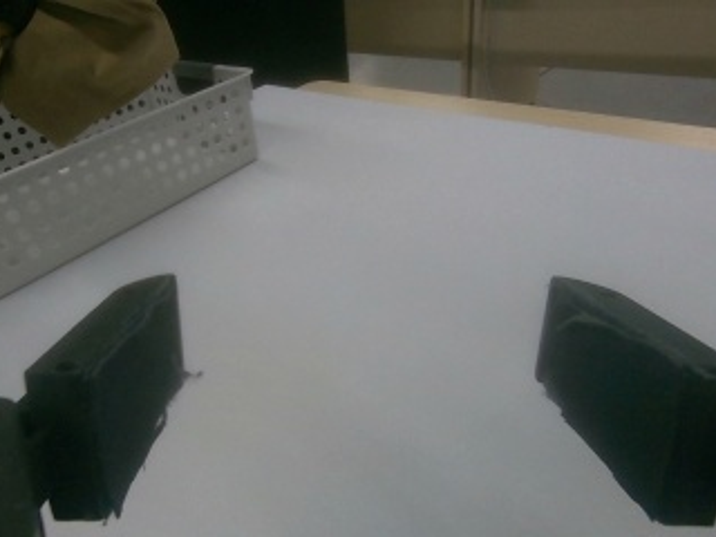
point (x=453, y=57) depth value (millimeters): 1554
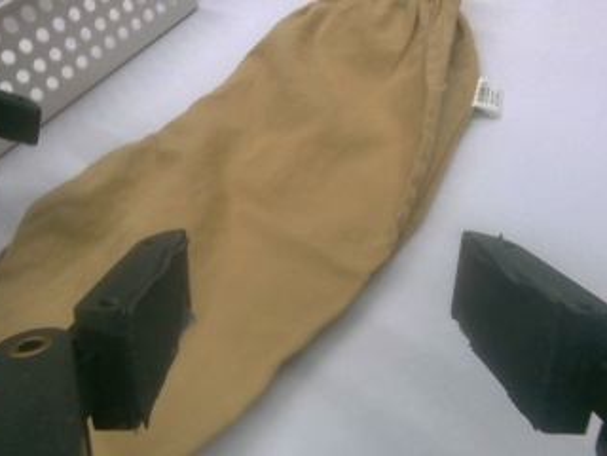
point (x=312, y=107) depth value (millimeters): 252
